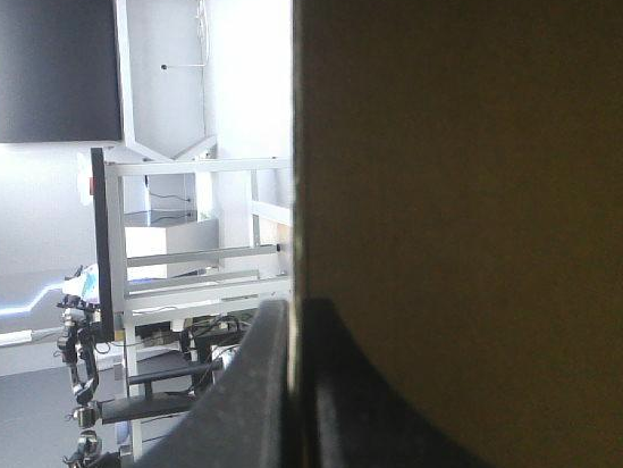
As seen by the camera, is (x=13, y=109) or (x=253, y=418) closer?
(x=253, y=418)

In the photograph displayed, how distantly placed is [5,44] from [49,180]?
4.152ft

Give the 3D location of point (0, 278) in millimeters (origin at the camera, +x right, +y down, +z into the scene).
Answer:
(-2809, 402, 5067)

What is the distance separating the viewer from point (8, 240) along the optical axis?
5029 mm

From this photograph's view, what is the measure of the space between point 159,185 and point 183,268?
86.93 inches

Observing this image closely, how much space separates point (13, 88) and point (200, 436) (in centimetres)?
571.9

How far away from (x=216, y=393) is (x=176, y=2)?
5642mm

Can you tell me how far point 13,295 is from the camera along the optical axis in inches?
200.94

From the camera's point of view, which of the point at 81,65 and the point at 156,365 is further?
the point at 81,65

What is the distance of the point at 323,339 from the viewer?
0.10m

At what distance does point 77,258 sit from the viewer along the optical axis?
17.018 feet

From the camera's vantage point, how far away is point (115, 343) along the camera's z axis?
2795mm

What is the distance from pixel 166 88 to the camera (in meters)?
5.24

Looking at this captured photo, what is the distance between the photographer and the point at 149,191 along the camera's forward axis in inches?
218.91

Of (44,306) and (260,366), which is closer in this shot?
(260,366)

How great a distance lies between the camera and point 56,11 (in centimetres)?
489.6

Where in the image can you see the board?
(478,173)

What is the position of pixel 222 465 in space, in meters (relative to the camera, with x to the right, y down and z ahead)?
(-0.010, 0.026, 0.065)
